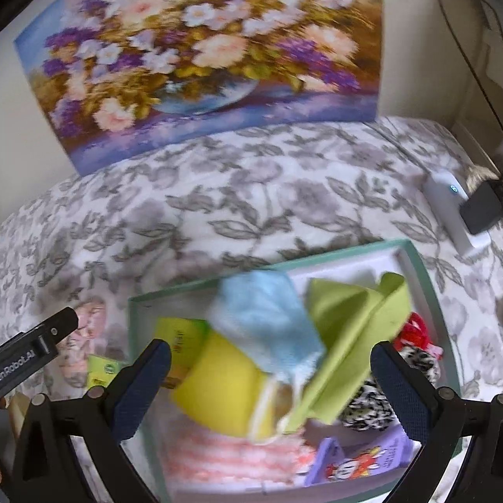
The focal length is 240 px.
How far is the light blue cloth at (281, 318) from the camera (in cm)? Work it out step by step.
Real span ~ 5.4 cm
Endpoints: (246, 355), (301, 298)
Span in the image = sqrt((301 - 246)**2 + (355 - 298)**2) = 79 px
Depth = focal length * real span / span in the image = 240 * 5.4 / 79 = 16.4 cm
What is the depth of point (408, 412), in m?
0.066
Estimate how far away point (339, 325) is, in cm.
18.0
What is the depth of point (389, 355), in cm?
8.7
